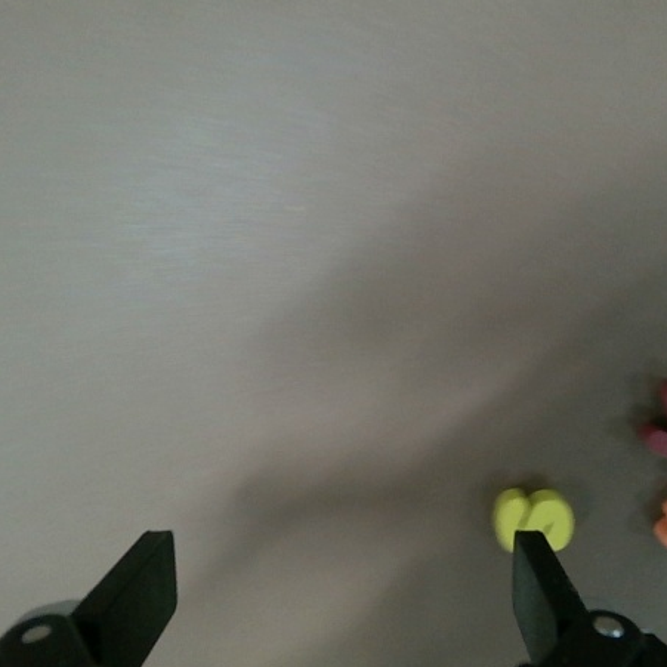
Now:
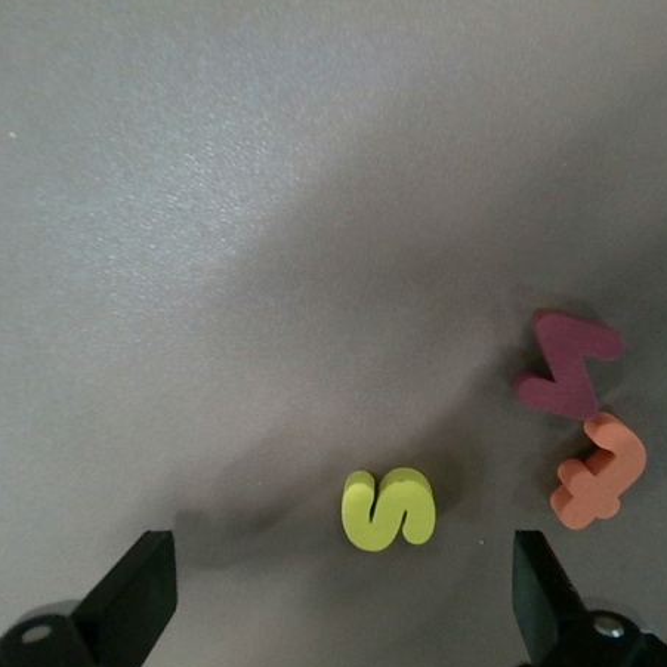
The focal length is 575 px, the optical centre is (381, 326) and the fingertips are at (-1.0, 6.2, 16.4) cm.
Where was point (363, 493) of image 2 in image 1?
[518, 506]
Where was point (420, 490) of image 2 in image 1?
[563, 508]
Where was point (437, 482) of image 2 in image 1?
[572, 504]
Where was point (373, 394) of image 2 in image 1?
[526, 430]
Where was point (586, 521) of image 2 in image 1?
out of view
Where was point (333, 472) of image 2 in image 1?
[489, 486]
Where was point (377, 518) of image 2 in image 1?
[529, 527]
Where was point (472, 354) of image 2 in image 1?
[608, 407]
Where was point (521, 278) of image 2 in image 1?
[654, 355]
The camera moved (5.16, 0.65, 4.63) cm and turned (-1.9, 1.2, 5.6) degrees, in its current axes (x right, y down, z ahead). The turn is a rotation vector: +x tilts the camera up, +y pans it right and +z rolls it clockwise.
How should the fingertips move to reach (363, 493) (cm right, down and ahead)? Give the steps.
Same point in image 1: (518, 506)
Lens distortion: small
With the camera's turn undone = (518, 506) rotated by (1.9, -1.2, -5.6) degrees = (520, 471)
Shift in x = 520 - 363 = 157 px
Pixels from centre = 520 - 381 = 139 px
Depth = (focal length * move right - pixels from centre * move ahead) / shift = (575 * 5.16 - 139 * 4.63) / 157 = (2967 - 643.57) / 157 = 2323.43 / 157 = 14.8 cm
Right of the camera = (x - centre x) * depth / focal length = (363 - 381) * 14.8 / 575 = -0.5 cm
Down from the camera = (y - centre y) * depth / focal length = (493 - 326) * 14.8 / 575 = 4.3 cm
From the fingertips = (right, down, depth) - fingertips = (-0.5, 4.3, 14.8) - (-1.0, 6.2, 16.4) = (0.5, -1.9, -1.6) cm
Between the fingers? no
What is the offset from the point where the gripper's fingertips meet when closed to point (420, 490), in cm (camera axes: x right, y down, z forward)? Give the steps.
Same point in image 1: (563, 508)
Lens distortion: small
With the camera's turn undone = (563, 508) rotated by (1.9, -1.2, -5.6) degrees = (564, 468)
Shift in x = 564 - 420 = 144 px
Pixels from centre = 564 - 381 = 183 px
Depth = (focal length * move right - pixels from centre * move ahead) / shift = (575 * 5.16 - 183 * 4.63) / 144 = (2967 - 847.29) / 144 = 2119.71 / 144 = 14.7 cm
Right of the camera = (x - centre x) * depth / focal length = (420 - 381) * 14.7 / 575 = 1.0 cm
Down from the camera = (y - centre y) * depth / focal length = (490 - 326) * 14.7 / 575 = 4.2 cm
From the fingertips = (right, down, depth) - fingertips = (1.0, 4.2, 14.7) - (-1.0, 6.2, 16.4) = (2.0, -2.0, -1.7) cm
Between the fingers? no
